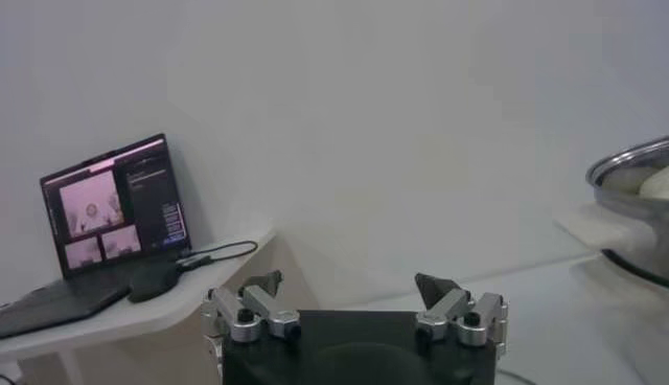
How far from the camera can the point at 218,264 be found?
56.2 cm

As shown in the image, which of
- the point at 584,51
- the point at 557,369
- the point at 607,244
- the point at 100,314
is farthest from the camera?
the point at 584,51

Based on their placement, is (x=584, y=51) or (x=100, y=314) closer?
(x=100, y=314)

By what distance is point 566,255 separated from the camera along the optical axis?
62.0 cm

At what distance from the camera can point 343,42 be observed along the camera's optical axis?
0.641 m

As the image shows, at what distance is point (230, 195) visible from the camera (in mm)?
738

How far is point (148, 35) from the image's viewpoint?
71.6 cm

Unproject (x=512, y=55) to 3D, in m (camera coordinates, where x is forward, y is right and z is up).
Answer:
(0.589, 0.305, 0.238)

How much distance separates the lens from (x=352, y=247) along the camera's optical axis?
70.3 cm

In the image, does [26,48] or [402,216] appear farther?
[26,48]

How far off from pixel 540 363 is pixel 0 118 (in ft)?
3.932

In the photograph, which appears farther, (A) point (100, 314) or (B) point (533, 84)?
(B) point (533, 84)

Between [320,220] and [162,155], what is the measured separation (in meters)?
0.359

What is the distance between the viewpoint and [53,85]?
2.558 ft

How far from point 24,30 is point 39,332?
0.689 m

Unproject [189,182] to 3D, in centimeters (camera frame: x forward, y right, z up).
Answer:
(75.2, -32.1, 2.5)

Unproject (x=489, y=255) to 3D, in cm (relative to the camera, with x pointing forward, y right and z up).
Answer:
(65.0, 29.1, -11.7)

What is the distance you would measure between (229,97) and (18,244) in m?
0.696

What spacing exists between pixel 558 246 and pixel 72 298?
86.2 cm

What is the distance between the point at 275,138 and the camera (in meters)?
0.698

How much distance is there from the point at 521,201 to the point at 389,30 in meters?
0.392

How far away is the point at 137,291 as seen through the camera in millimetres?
483

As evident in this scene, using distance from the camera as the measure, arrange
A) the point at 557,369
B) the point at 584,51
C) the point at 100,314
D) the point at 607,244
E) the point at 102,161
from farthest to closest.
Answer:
1. the point at 102,161
2. the point at 584,51
3. the point at 100,314
4. the point at 557,369
5. the point at 607,244
